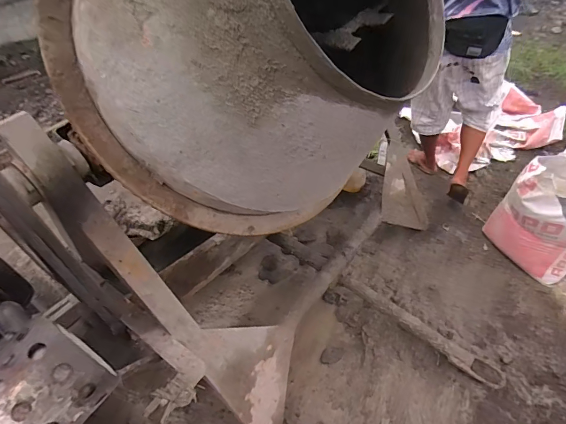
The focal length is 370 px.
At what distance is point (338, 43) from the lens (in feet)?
3.10

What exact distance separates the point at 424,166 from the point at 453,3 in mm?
772

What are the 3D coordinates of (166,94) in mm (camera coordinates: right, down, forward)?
(-215, -219, 713)

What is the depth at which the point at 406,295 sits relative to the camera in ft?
4.40

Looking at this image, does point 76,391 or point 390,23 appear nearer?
point 76,391

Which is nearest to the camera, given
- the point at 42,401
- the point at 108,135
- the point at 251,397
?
the point at 42,401

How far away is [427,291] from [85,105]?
120.6 cm

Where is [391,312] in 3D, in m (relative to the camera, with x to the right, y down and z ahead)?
(0.369, 0.339, 1.233)

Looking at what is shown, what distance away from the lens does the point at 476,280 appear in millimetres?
1369

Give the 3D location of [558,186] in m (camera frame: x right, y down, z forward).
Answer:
(0.928, -0.086, 1.186)

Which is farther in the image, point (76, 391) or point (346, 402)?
point (346, 402)

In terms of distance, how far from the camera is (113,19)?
0.69 metres

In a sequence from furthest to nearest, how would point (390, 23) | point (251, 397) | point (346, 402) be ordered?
point (346, 402) > point (251, 397) > point (390, 23)

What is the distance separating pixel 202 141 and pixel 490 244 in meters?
1.29

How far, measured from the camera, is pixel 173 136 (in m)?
0.75

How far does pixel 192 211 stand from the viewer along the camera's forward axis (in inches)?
35.59

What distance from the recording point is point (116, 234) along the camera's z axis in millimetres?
830

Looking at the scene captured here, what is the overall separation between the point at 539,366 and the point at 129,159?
4.437ft

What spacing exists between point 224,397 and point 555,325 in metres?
1.13

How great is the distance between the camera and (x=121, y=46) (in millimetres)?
694

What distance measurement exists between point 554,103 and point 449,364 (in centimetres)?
177.4

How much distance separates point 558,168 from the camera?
4.091 ft

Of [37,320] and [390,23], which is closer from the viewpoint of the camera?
[37,320]
